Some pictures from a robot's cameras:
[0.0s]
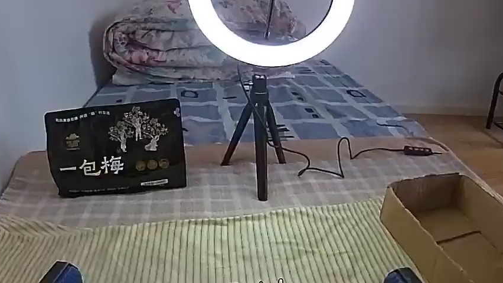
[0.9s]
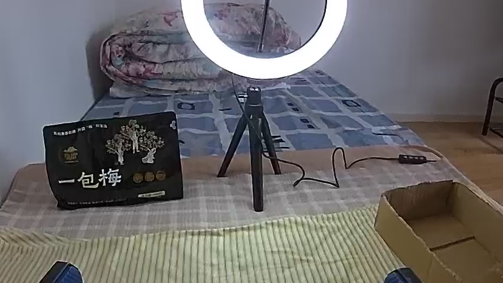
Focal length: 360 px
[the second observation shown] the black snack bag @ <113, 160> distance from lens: 59.4 centimeters
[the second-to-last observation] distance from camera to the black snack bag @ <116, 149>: 58.6 centimeters
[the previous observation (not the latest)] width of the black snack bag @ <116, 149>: 14.8 centimeters
